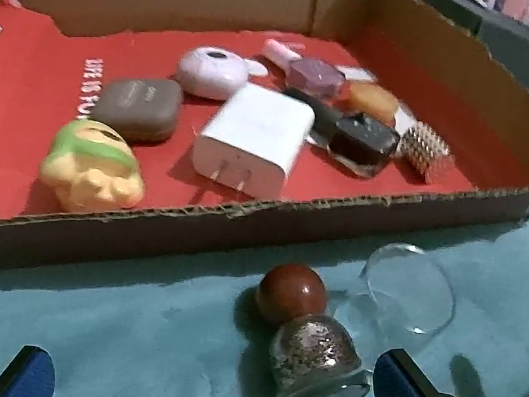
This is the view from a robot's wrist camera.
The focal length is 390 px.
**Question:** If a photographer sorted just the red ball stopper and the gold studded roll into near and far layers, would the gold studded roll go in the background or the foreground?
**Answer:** the background

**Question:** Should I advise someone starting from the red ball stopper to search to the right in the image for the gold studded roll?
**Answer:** yes

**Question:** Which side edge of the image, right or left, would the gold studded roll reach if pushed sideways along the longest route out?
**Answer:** left

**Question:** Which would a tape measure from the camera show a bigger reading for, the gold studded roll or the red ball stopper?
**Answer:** the gold studded roll

